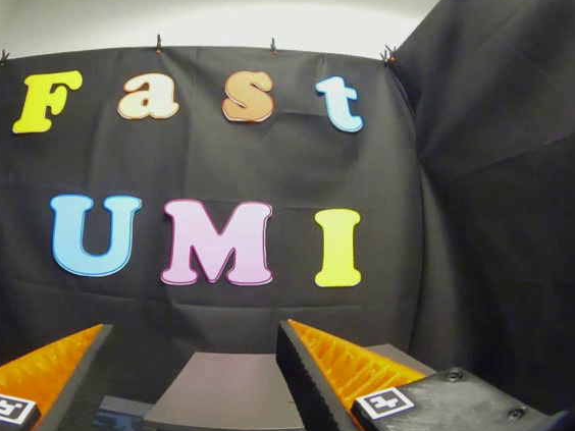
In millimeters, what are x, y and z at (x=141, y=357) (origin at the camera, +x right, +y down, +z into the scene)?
(-418, 523, 884)

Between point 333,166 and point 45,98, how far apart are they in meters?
1.18

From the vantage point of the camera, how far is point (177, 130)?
3.593ft

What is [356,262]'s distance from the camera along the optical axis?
1122 mm

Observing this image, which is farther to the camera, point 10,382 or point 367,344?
point 367,344

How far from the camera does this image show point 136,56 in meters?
1.14

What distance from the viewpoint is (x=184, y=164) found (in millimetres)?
1070

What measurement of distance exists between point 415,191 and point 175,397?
112.5 cm

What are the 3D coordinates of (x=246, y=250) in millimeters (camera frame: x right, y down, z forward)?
(-127, 127, 1051)

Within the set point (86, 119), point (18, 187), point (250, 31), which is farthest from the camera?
point (250, 31)

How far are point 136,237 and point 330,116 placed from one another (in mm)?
882

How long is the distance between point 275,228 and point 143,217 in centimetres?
43.2

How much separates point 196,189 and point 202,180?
0.128ft

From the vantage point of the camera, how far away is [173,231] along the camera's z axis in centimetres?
100.5

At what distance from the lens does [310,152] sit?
1.20m

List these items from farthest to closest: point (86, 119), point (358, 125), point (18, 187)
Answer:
point (358, 125) → point (86, 119) → point (18, 187)

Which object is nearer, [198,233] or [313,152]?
[198,233]

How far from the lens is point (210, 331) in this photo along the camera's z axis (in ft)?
3.15

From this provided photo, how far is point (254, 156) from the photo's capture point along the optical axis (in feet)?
3.75

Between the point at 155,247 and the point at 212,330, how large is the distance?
1.158ft

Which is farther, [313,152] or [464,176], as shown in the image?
[313,152]

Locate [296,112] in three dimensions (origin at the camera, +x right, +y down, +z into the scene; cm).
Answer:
(4.8, -44.6, 122.9)

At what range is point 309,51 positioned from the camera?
4.387 ft
